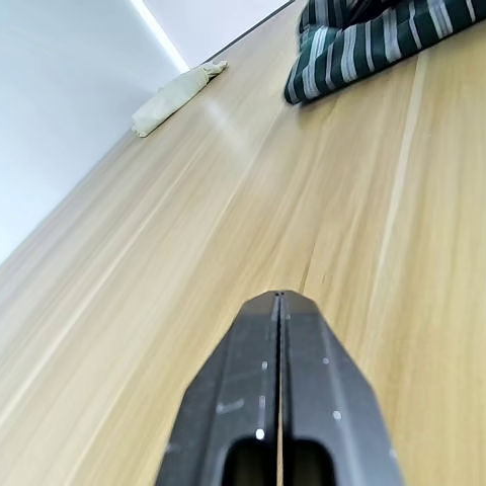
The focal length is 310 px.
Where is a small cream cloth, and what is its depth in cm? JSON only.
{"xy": [175, 97], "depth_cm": 61.7}
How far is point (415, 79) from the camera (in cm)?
22.5
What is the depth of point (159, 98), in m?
0.623
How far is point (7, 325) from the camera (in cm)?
35.9
